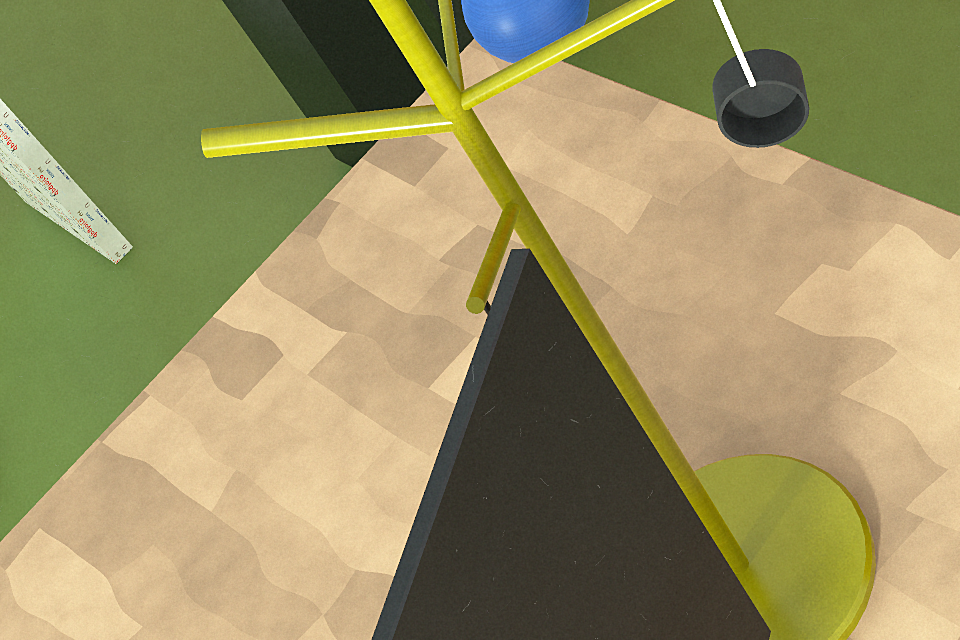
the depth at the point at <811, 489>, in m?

1.02 metres

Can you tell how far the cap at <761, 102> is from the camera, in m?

0.75 metres

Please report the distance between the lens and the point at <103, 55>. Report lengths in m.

3.19 metres

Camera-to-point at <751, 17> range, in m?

2.52 metres

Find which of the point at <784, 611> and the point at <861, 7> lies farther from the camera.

the point at <861, 7>

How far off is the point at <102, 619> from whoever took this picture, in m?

1.22 metres

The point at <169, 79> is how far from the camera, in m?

3.05 metres

